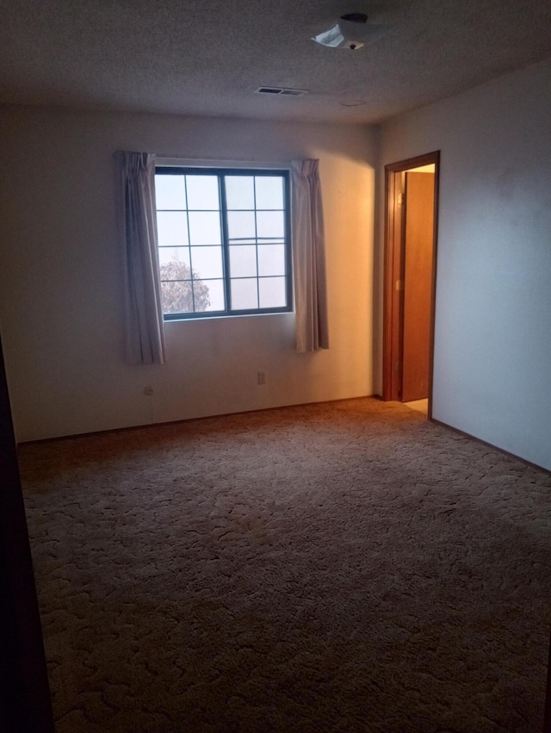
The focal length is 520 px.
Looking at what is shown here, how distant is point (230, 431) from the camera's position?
4.46 meters

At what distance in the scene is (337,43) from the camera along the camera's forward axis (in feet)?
8.53

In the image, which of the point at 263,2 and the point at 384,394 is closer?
the point at 263,2

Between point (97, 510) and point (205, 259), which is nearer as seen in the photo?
point (97, 510)

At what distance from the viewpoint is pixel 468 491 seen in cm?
325

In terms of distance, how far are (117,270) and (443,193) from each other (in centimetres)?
271

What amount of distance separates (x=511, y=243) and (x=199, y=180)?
8.45 ft

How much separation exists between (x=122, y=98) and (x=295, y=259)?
1873mm

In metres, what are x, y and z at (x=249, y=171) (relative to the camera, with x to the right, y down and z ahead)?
(-0.23, -1.72, 4.62)

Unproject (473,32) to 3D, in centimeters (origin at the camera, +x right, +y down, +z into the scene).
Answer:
(104, -175, 272)

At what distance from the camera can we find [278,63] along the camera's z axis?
311 cm

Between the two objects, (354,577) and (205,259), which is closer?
(354,577)

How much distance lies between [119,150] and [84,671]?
3.65 m

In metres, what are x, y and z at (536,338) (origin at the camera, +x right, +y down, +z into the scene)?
(1.72, -0.19, 3.43)

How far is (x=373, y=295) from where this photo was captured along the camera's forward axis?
5191mm

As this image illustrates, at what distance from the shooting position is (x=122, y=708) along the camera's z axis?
1750mm

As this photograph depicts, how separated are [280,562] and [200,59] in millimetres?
2804

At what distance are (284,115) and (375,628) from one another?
392cm

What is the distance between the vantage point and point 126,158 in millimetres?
4098

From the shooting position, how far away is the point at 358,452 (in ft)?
12.8

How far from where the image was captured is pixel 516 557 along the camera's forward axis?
2.54m

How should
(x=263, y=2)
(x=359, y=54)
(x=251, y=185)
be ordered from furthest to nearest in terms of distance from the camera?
(x=251, y=185)
(x=359, y=54)
(x=263, y=2)

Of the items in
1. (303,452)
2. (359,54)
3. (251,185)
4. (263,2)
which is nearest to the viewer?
(263,2)
